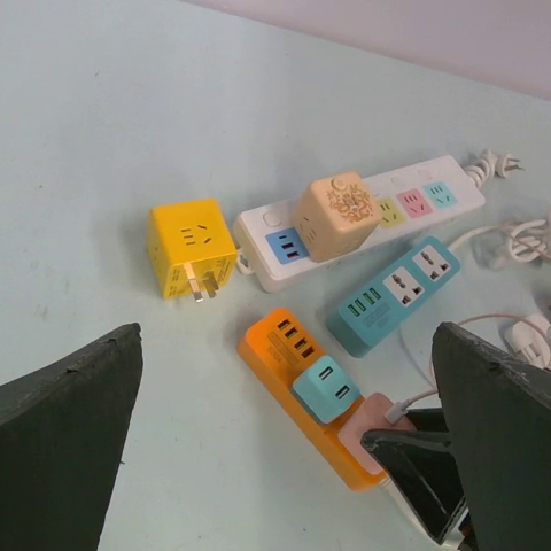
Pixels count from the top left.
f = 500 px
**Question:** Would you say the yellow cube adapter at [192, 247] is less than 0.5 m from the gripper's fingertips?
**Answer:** Yes

